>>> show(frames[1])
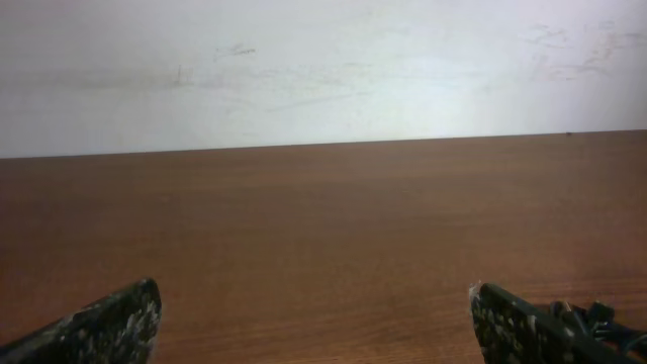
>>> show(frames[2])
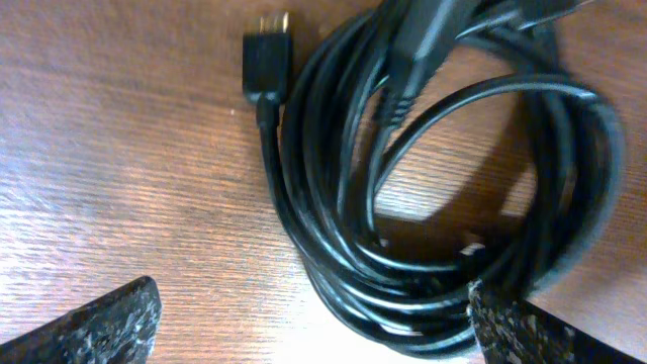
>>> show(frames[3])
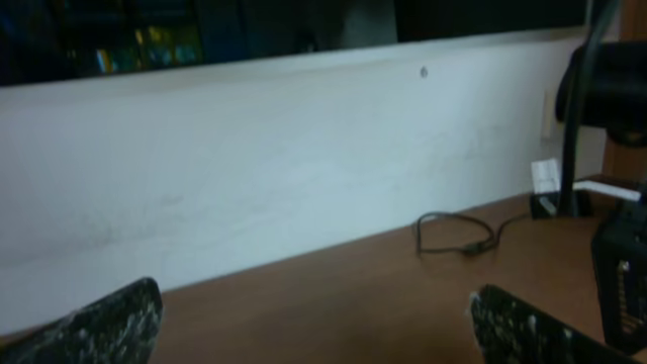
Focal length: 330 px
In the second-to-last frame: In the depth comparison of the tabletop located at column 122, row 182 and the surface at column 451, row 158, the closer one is the tabletop located at column 122, row 182.
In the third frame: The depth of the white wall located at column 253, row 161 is 61.0 cm.
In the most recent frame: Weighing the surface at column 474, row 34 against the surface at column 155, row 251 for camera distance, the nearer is the surface at column 155, row 251.
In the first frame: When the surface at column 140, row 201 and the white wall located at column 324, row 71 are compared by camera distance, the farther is the white wall located at column 324, row 71.
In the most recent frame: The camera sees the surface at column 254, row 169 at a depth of 61.4 cm.
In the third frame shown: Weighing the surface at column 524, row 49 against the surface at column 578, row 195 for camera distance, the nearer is the surface at column 578, row 195.
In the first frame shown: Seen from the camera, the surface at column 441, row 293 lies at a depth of 31.7 cm.
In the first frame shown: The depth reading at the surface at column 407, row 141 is 65.4 cm.
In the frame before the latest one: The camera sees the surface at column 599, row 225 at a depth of 12.5 cm.
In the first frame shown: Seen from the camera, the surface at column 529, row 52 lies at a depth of 60.2 cm.
